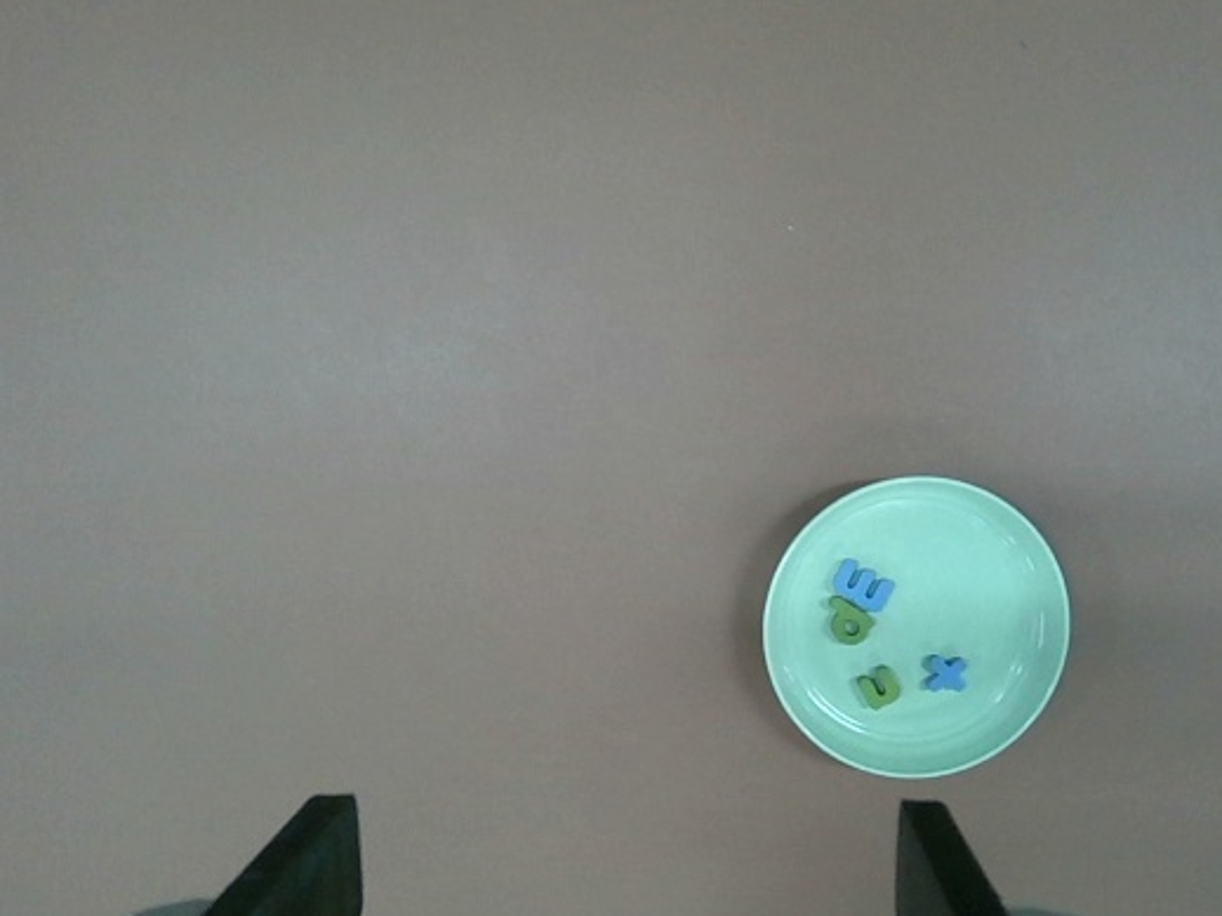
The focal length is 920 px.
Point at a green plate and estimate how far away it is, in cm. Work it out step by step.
Location: (978, 596)
Opposite edges: (764, 627), (1067, 627)
Size in pixels = 1067 - 764 = 303 px
True size: about 19.8 cm
Distance from the camera = focal length * true size / size in pixels = 920 * 19.8 / 303 = 60.1 cm
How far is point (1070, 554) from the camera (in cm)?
61.3
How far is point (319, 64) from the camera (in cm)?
58.0
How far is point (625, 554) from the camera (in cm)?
61.4
